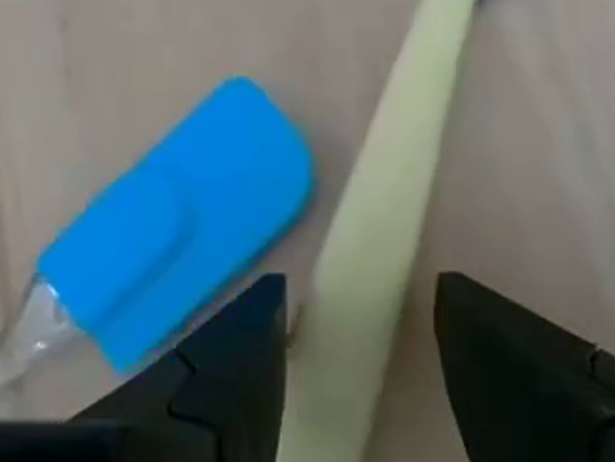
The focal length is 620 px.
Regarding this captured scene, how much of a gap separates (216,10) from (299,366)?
0.08m

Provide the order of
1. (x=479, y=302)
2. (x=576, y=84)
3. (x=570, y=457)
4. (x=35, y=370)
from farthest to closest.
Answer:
1. (x=35, y=370)
2. (x=576, y=84)
3. (x=479, y=302)
4. (x=570, y=457)

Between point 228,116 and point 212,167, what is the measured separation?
0.035 feet

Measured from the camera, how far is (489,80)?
11.7 cm

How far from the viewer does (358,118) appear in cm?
12.2

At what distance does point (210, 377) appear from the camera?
0.222 feet

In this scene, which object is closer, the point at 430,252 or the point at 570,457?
the point at 570,457

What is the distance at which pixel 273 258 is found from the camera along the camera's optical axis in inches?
4.94

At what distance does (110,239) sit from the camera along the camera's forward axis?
0.12 metres

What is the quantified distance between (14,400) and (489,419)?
10.6 cm

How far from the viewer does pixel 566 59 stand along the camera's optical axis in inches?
4.48

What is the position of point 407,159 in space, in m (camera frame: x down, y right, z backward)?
(-0.013, 0.019, -0.115)

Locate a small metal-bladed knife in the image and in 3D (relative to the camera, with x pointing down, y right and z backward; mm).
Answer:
(383,256), at (5, 14, -115)

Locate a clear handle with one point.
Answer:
[38, 332]

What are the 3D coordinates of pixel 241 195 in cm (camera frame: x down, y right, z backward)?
(-0.7, -1.3, -11.9)

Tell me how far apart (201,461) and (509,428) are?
4.3cm

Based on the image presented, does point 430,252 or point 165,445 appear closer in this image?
point 165,445

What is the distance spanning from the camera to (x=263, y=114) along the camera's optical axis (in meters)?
0.12

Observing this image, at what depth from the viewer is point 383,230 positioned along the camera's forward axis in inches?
4.53
